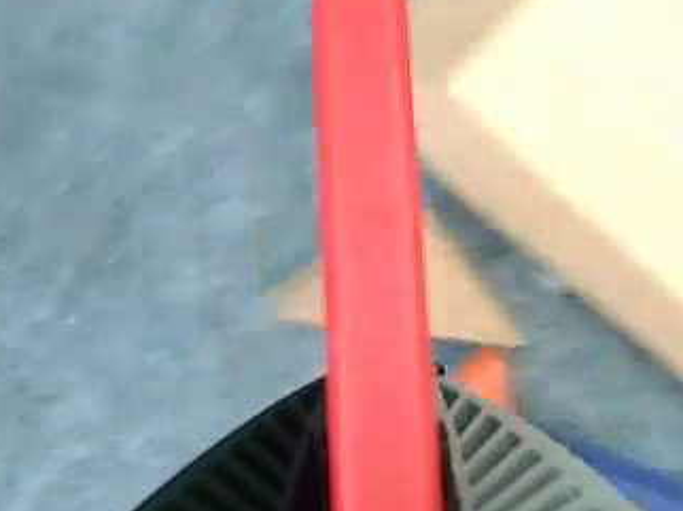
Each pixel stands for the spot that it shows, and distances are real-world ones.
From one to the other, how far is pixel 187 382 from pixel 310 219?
0.043 metres

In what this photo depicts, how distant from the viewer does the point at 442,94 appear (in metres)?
0.148

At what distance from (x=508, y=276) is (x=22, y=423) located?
0.322 ft

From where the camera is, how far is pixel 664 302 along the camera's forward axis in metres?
0.167

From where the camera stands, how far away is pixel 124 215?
16.9 cm

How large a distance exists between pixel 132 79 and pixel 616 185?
8.2 cm

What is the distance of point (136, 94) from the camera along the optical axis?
0.519ft

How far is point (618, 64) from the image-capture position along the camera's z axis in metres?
0.152

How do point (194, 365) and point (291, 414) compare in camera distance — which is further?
point (194, 365)

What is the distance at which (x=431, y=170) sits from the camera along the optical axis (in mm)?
164

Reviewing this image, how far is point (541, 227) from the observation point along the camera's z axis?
0.160m

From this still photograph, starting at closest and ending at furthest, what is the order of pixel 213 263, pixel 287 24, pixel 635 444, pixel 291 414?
1. pixel 291 414
2. pixel 287 24
3. pixel 213 263
4. pixel 635 444

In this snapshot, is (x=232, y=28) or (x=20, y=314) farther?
(x=20, y=314)

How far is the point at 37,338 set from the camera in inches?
7.16

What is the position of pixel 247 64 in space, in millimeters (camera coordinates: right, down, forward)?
(-15, -31, 155)

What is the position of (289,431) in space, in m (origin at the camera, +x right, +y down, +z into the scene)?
(-0.006, 0.021, 0.113)
